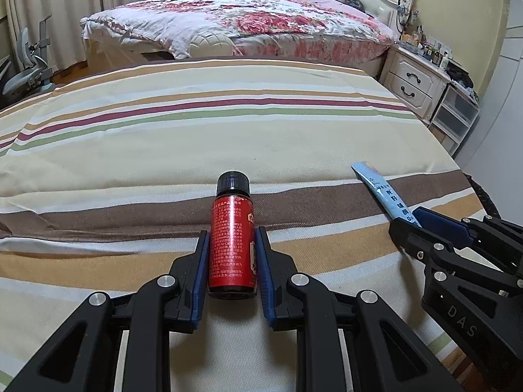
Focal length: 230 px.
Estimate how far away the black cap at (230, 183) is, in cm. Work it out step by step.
True size ≈ 1.8 cm
Endpoints: (217, 183), (248, 184)
Size in the image = √((248 − 217)² + (184 − 183)²) = 31 px
Depth = focal length × true size ÷ size in the image = 230 × 1.8 ÷ 31 = 13.4 cm
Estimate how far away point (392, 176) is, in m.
0.167
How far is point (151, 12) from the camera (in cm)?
66.5
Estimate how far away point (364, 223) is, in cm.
13.8
